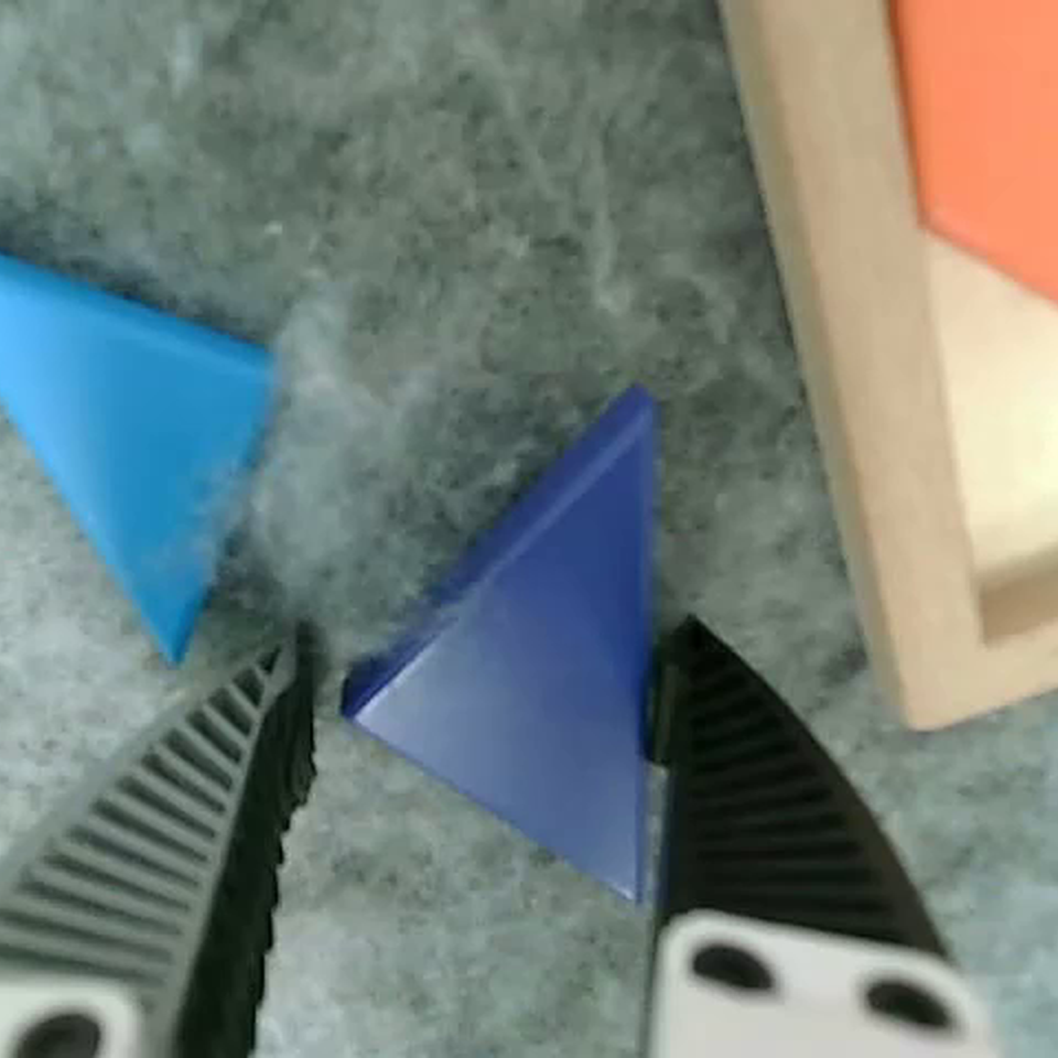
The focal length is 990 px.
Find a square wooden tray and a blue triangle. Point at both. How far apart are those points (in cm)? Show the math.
Square wooden tray: at (968, 402), depth ≈ 9.8 cm
Blue triangle: at (142, 406), depth ≈ 9.0 cm
Gap in the image plane ≈ 7.9 cm
Depth gap = 9.8 - 9.0 = 0.8 cm
Straight-line distance = √(gap in the image plane² + depth gap²) = √(7.9² + 0.8²) = 7.9 cm
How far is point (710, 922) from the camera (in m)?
0.077
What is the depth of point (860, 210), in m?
0.084
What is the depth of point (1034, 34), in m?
0.081
